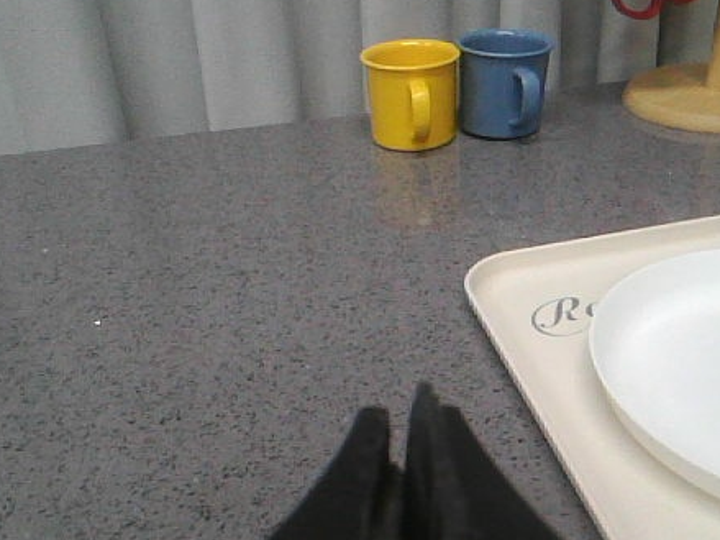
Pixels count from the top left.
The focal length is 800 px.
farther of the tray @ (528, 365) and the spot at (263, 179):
the spot at (263, 179)
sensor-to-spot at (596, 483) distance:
306 millimetres
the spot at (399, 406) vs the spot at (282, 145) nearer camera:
the spot at (399, 406)
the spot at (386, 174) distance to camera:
584 millimetres
